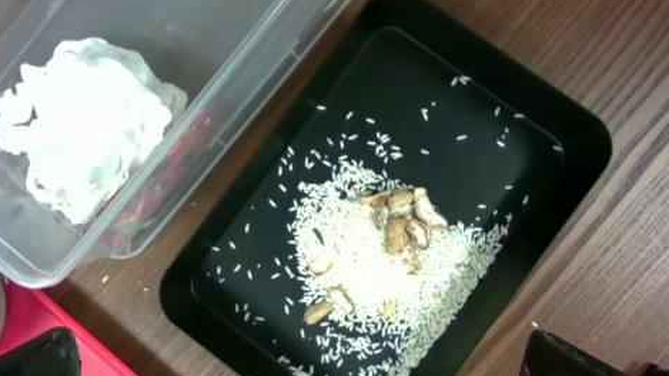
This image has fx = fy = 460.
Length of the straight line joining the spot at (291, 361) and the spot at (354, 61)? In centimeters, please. 22.1
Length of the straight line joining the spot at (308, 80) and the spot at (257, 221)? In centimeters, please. 10.7
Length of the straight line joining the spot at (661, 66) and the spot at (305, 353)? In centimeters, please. 32.8
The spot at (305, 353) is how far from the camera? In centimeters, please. 33.0
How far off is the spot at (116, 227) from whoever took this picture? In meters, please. 0.261
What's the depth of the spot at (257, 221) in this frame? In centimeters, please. 33.4
